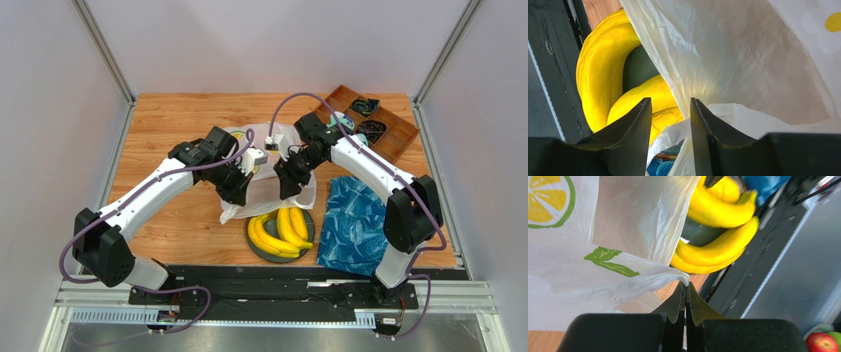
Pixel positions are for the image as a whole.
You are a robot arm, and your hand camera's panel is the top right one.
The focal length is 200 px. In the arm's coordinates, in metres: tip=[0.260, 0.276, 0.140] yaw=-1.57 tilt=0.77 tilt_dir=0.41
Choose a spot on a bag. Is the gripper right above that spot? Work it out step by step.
Bag: pixel (736, 52)
Going straight down, the gripper lands at: (690, 88)
Offset right in the image ≈ 0.040 m
Offset up in the image ≈ 0.032 m
Image right, in the arm's axes = (cos(yaw), sin(yaw)) = (cos(-1.57), sin(-1.57)) = (0.001, -1.000)
Image up, in the arm's axes = (-sin(yaw), cos(yaw)) = (1.000, 0.001)
Move = offset right × image right + offset up × image up = 0.040 × (0.001, -1.000) + 0.032 × (1.000, 0.001) = (0.032, -0.040) m
Target = tip + move = (0.260, 0.276) + (0.032, -0.040) = (0.292, 0.236) m
Distance to move = √(0.032² + (-0.040)²) = 0.051 m
Lined up (within 0.02 m)? 0.051 ≥ 0.02, so no
